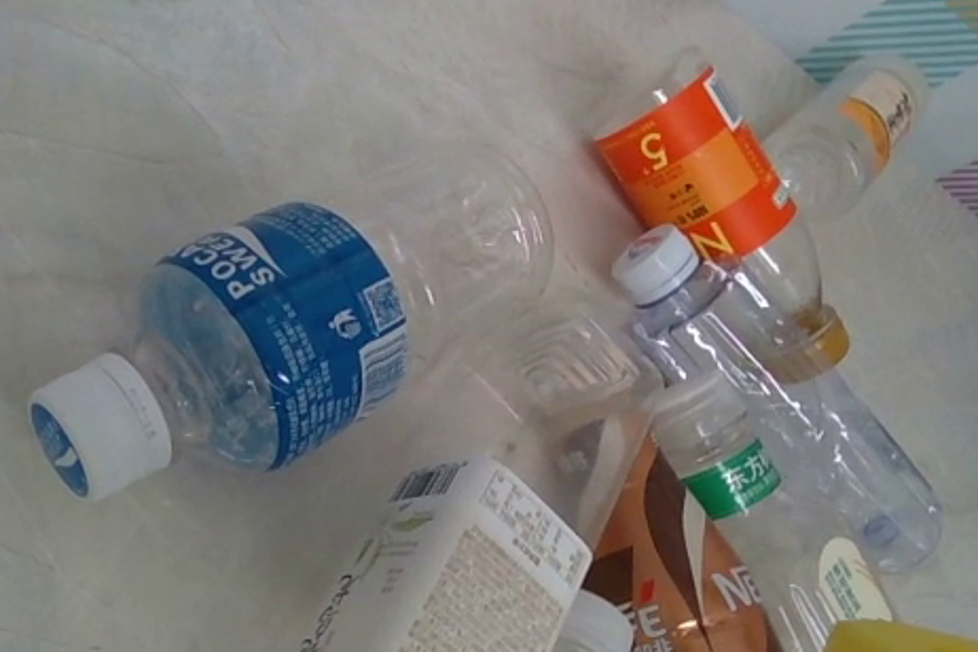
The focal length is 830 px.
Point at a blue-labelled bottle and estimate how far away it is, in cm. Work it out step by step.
Pixel: (291, 318)
Edge pixels: (230, 226), (353, 422)
Span in pixels = √((353 − 230)² + (422 − 226)²) = 231 px
Actual span ≈ 5.9 cm
Distance from the camera = focal length × actual span / span in pixels = 830 × 5.9 / 231 = 21.2 cm
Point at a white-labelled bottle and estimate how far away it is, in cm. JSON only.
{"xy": [837, 142], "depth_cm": 42.5}
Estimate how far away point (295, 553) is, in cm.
24.9
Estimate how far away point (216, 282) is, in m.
0.197
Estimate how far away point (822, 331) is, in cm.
37.8
